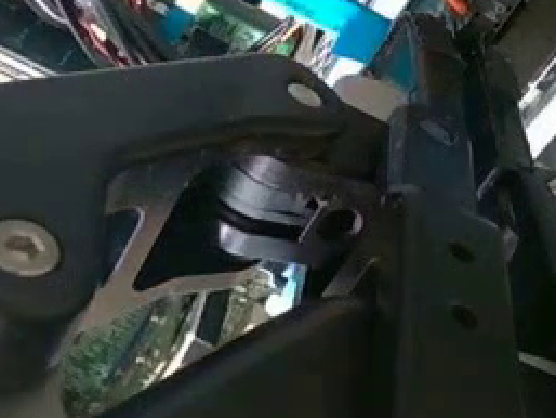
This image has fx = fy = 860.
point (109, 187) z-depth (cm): 8.6
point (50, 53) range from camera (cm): 30.8
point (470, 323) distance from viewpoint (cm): 8.2
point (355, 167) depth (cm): 11.4
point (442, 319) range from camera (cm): 8.0
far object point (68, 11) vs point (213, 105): point (68, 11)
